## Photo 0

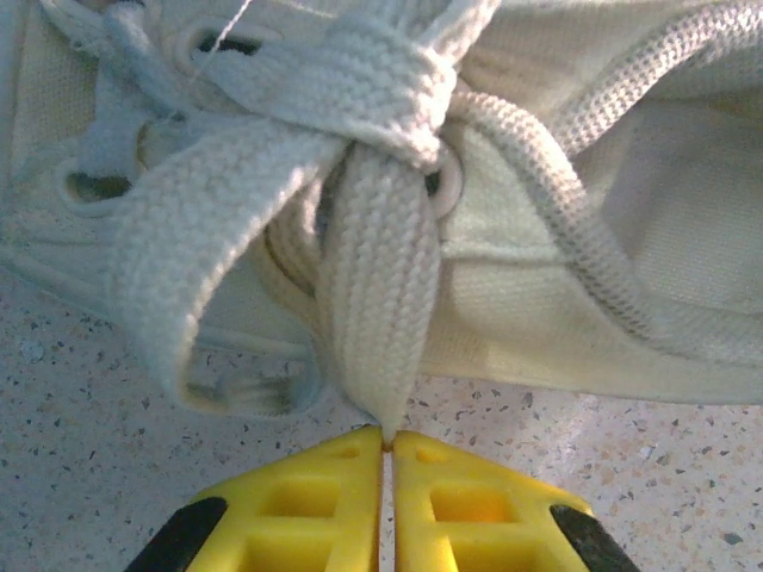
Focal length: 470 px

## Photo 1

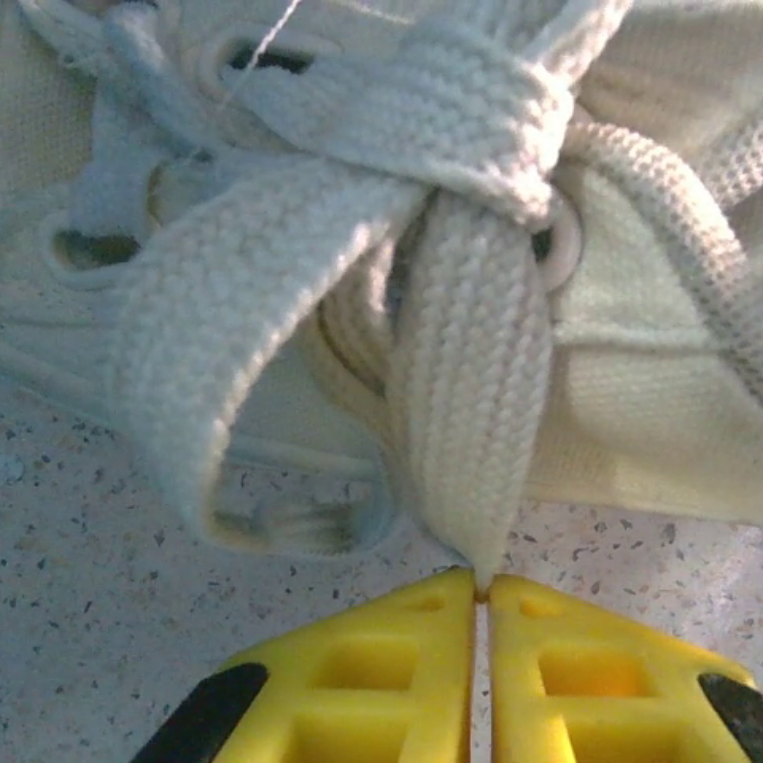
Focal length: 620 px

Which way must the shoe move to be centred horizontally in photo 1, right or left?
Left.
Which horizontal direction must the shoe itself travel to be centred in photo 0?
Left.
